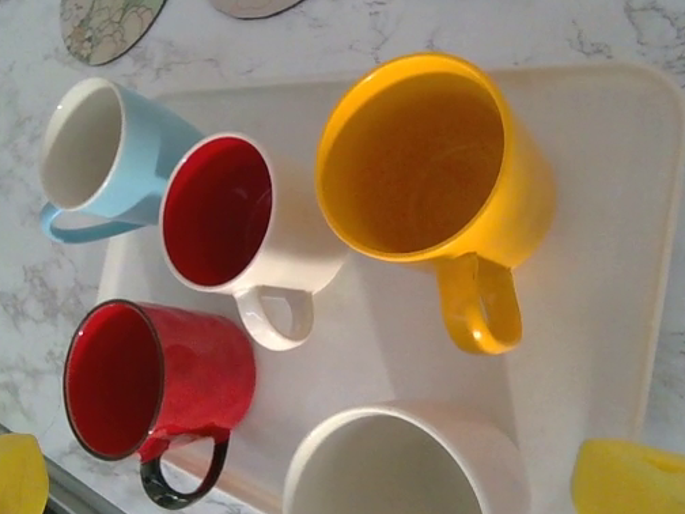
If you widened the canvas to add room next to the white cup at (x=246, y=233) on the side away from the light blue cup at (x=93, y=127), which edge would you extend, right or left?
=> right
If the picture were mirrored horizontally, on which side of the yellow cup at (x=431, y=174) would the white cup at (x=246, y=233) show up, right or left?
=> right
If the light blue cup at (x=93, y=127) were nudged slightly leftward in the image, would it get farther sideways from the yellow cup at (x=431, y=174)?
=> yes
